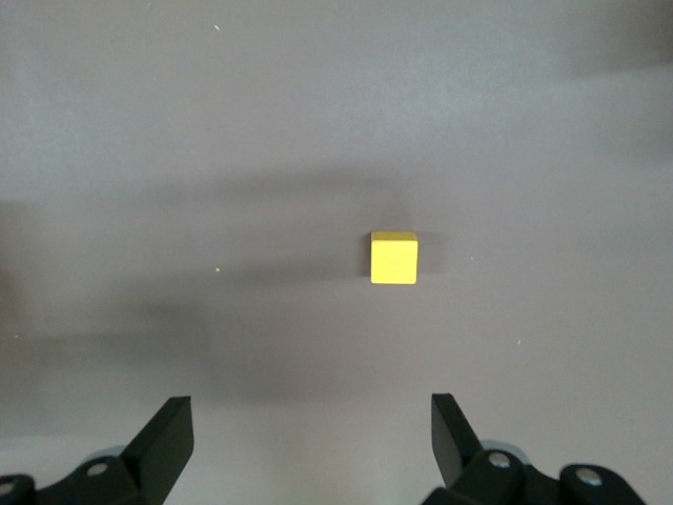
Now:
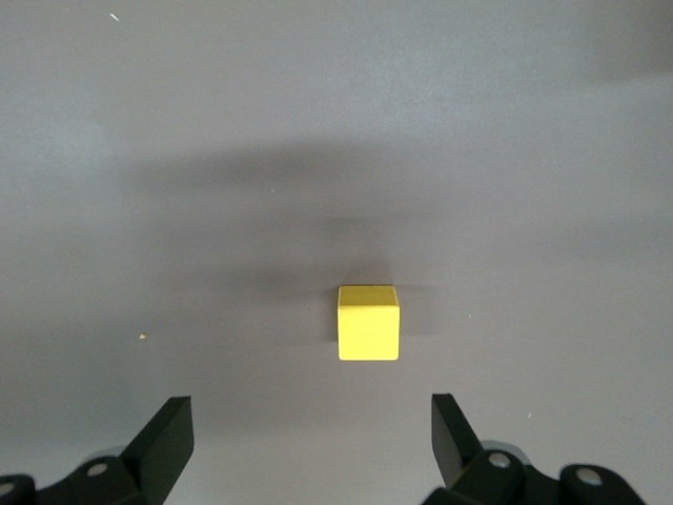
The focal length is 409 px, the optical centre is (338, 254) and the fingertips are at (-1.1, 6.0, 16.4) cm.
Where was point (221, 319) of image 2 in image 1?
[279, 257]
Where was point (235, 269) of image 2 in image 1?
[292, 218]
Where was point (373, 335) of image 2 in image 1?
[397, 263]
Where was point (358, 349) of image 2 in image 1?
[385, 274]
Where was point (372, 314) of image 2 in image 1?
[396, 246]
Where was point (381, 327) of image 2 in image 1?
[403, 257]
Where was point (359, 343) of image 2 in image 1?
[386, 269]
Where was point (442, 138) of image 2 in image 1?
[452, 118]
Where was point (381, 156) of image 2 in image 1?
[405, 131]
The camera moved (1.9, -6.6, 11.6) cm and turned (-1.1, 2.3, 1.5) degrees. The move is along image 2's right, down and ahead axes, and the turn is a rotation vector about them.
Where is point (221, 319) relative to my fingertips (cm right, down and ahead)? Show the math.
Same point in image 1: (279, 257)
Lens distortion: small
Without the rotation = (279, 257) rotated by (1.1, -2.3, -1.5) degrees = (262, 251)
Disparity in y = 251 - 319 = -68 px
Pixels from centre = 251 - 254 = -3 px
Depth = (focal length × move down - pixels from centre × move ahead) / disparity = (409 × (-6.6) - (-3) × 11.6) / (-68) = (-2699.4 - (-34.8)) / (-68) = -2664.6 / (-68) = 39.2 cm
Right of the camera ≈ -11.4 cm
Down from the camera ≈ 6.3 cm
Offset = (right, down, depth) - fingertips = (-11.4, 6.3, 39.2) - (-1.1, 6.0, 16.4) = (-10.3, 0.3, 22.8) cm
Would closing now pinch that exact spot? no
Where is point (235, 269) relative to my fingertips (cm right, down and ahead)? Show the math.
Same point in image 1: (292, 218)
Lens distortion: small
Without the rotation = (292, 218) rotated by (1.1, -2.3, -1.5) degrees = (274, 211)
Disparity in y = 211 - 269 = -58 px
Pixels from centre = 211 - 254 = -43 px
Depth = (focal length × move down - pixels from centre × move ahead) / disparity = (409 × (-6.6) - (-43) × 11.6) / (-58) = (-2699.4 - (-498.8)) / (-58) = -2200.6 / (-58) = 37.9 cm
Right of the camera ≈ -9.7 cm
Down from the camera ≈ 1.5 cm
Offset = (right, down, depth) - fingertips = (-9.7, 1.5, 37.9) - (-1.1, 6.0, 16.4) = (-8.6, -4.5, 21.5) cm
Would closing now pinch that exact spot? no
